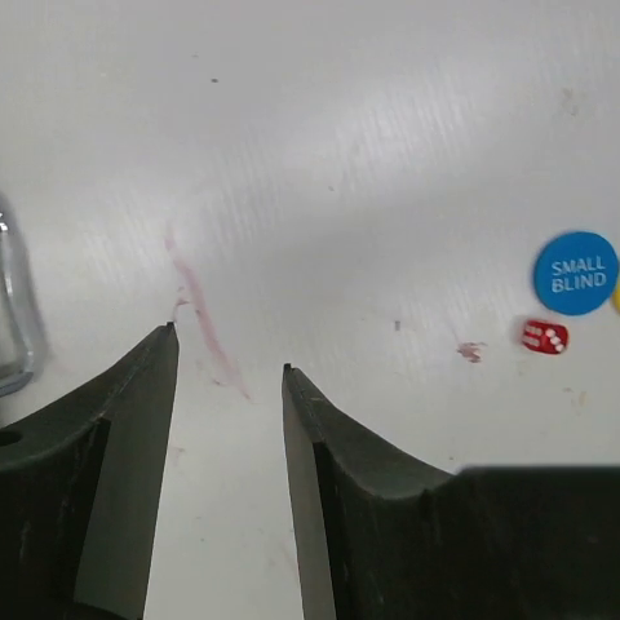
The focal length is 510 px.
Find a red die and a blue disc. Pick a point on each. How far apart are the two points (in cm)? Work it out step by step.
Red die: at (543, 336), depth ≈ 29.3 cm
Blue disc: at (578, 265), depth ≈ 29.5 cm
Gap across the image ≈ 4.7 cm
Depth gap = 29.5 − 29.3 = 0.2 cm
Straight-line distance = √(gap across the image² + depth gap²) = √(4.7² + 0.2²) = 4.7 cm
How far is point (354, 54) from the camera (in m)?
0.273
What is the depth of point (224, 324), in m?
0.294
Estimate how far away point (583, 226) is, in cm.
29.5
